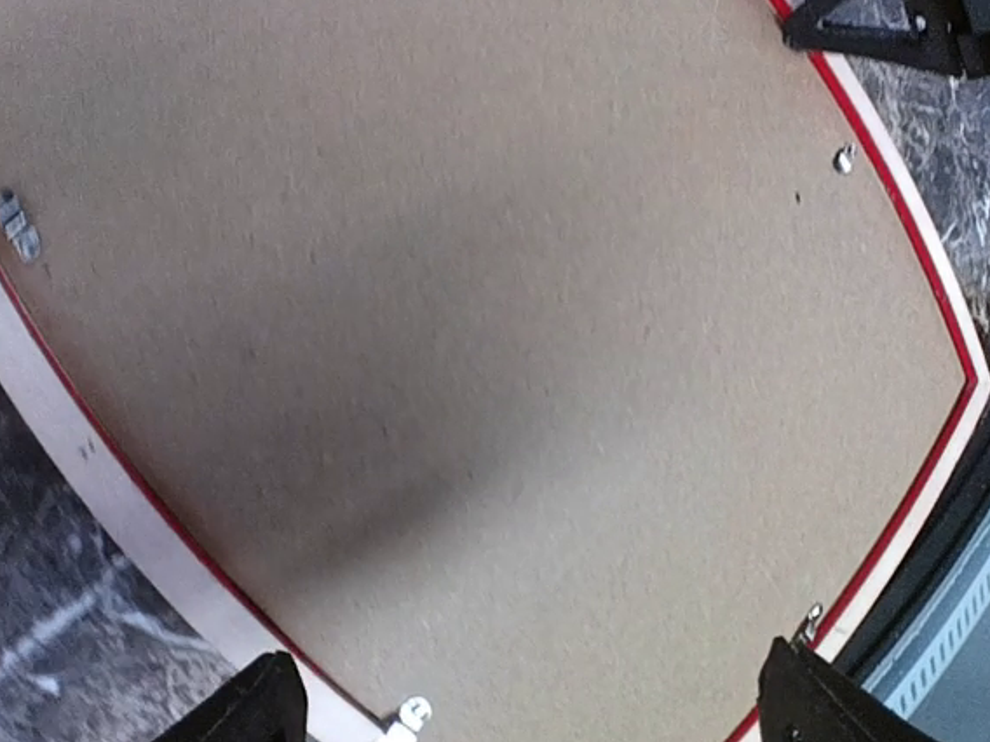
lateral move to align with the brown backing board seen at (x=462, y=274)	2 centimeters to the left.
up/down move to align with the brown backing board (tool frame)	4 centimeters up.
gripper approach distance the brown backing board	10 centimeters.
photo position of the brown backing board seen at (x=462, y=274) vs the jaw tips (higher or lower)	Higher.
